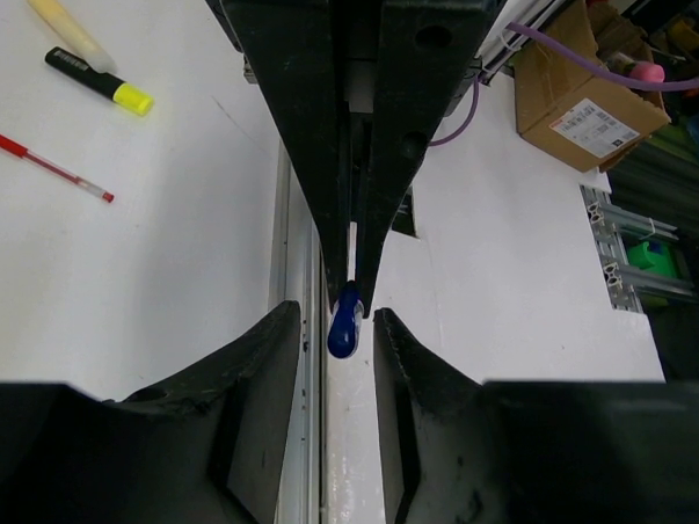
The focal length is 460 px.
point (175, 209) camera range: 469 mm
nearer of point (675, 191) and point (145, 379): point (145, 379)
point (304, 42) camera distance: 91 mm
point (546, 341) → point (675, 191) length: 3065 mm
